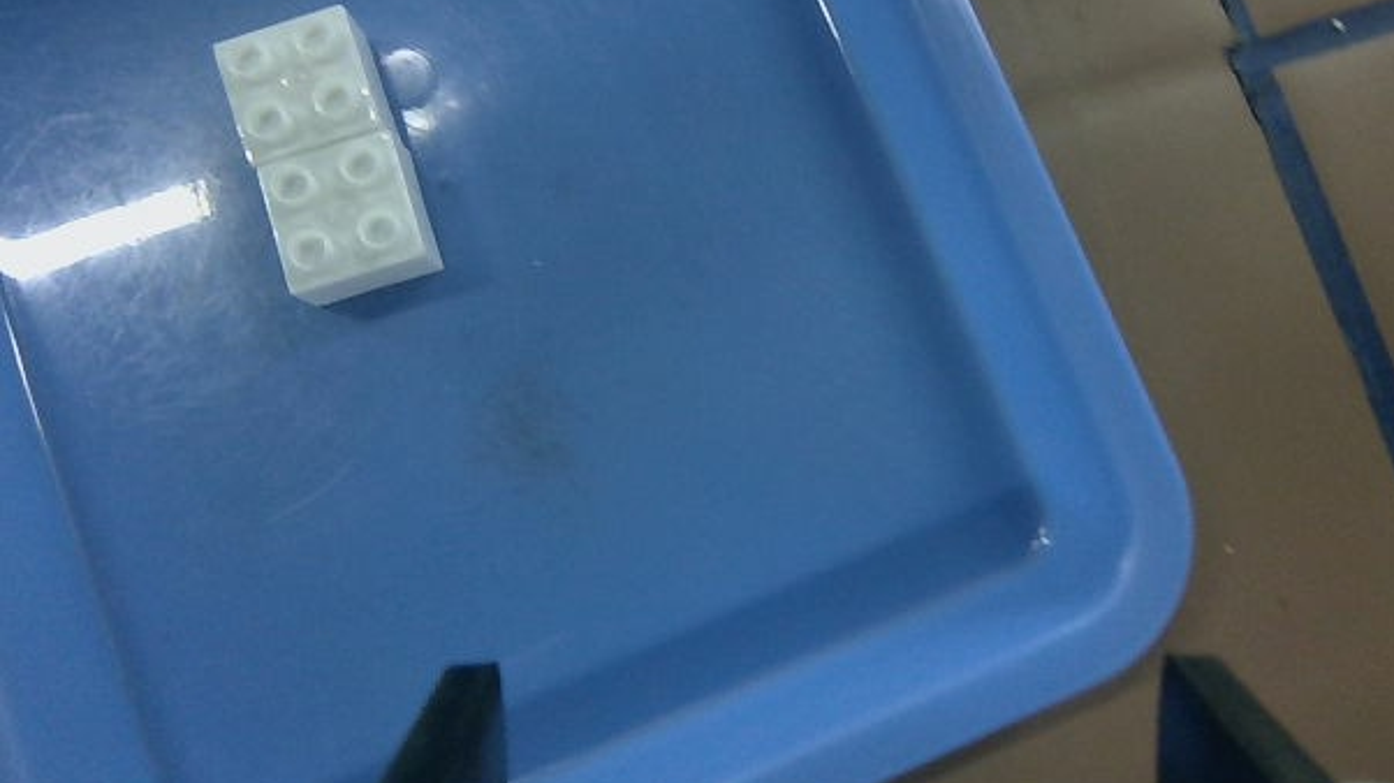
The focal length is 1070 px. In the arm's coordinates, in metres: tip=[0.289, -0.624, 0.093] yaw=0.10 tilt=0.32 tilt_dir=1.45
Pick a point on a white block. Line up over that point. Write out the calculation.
White block: pixel (348, 214)
Going straight down, the gripper lands at: (771, 633)
Error right in the picture ~ -0.098 m
Error up in the picture ~ 0.096 m
Picture right, in the arm's axes = (cos(yaw), sin(yaw)) = (cos(0.10), sin(0.10)) = (0.995, 0.100)
Picture up, in the arm's axes = (-sin(yaw), cos(yaw)) = (-0.100, 0.995)
Move = error right * picture right + error up * picture up = -0.098 * (0.995, 0.100) + 0.096 * (-0.100, 0.995) = (-0.107, 0.086) m
Goal = tip + move = (0.289, -0.624) + (-0.107, 0.086) = (0.182, -0.538) m
Distance to move = sqrt((-0.107)**2 + 0.086**2) = 0.137 m
Lined up to begin with (within 0.02 m)? 0.137 >= 0.02, so no
